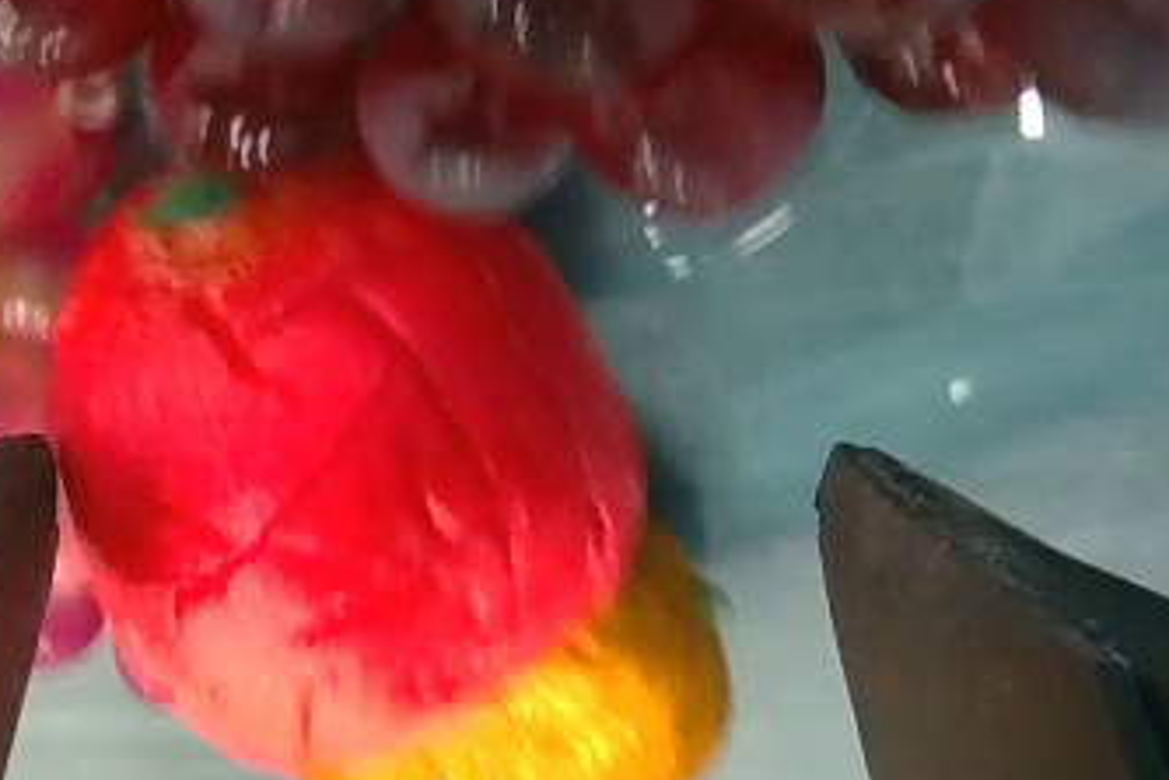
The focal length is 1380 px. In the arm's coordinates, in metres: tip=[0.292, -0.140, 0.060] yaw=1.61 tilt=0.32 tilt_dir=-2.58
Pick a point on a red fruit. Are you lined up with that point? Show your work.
Red fruit: pixel (348, 435)
Going straight down, the gripper lands at: (431, 475)
Error right in the picture ≈ -0.006 m
Error up in the picture ≈ 0.014 m
Picture right, in the arm's axes = (cos(yaw), sin(yaw)) = (cos(1.61), sin(1.61)) = (-0.039, 0.999)
Picture up, in the arm's axes = (-sin(yaw), cos(yaw)) = (-0.999, -0.039)
Move = error right · picture right + error up · picture up = -0.006 · (-0.039, 0.999) + 0.014 · (-0.999, -0.039) = (-0.014, -0.007) m
Target = tip + move = (0.292, -0.140) + (-0.014, -0.007) = (0.278, -0.147) m
Distance to move = √((-0.014)² + (-0.007)²) = 0.016 m
Lined up (within 0.02 m)? 0.016 < 0.02, so yes
